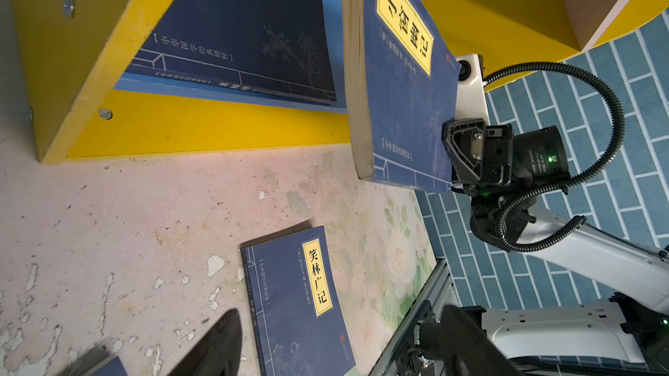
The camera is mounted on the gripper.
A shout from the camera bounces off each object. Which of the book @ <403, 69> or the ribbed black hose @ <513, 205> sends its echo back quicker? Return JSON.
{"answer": "the book"}
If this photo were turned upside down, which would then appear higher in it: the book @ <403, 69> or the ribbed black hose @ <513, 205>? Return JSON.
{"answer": "the ribbed black hose"}
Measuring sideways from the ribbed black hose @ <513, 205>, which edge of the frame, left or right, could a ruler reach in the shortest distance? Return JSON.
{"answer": "right"}
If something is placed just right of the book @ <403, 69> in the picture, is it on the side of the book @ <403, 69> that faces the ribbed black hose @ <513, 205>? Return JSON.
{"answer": "yes"}
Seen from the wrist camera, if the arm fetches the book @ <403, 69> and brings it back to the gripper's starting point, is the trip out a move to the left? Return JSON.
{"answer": "no"}
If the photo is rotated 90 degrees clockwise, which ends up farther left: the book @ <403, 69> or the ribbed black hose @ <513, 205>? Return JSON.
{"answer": "the ribbed black hose"}
